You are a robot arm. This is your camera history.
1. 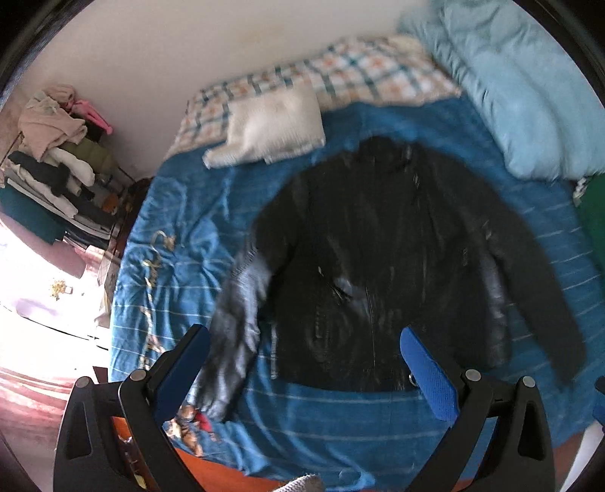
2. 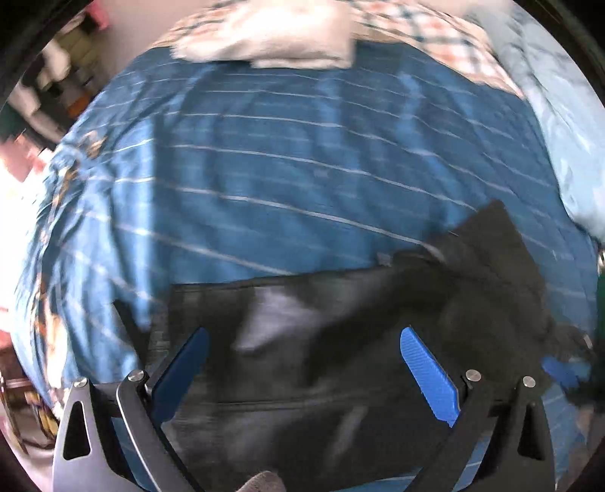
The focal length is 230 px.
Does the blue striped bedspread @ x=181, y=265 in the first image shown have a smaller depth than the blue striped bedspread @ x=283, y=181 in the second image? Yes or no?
No

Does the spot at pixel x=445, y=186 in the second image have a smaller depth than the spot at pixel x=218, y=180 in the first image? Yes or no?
Yes

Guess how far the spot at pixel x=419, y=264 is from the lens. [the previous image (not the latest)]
36.3 cm

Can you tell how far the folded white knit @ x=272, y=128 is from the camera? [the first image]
54.1 cm

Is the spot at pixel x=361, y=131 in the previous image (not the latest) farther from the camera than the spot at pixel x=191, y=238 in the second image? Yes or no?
Yes

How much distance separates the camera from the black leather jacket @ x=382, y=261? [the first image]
38.6 cm

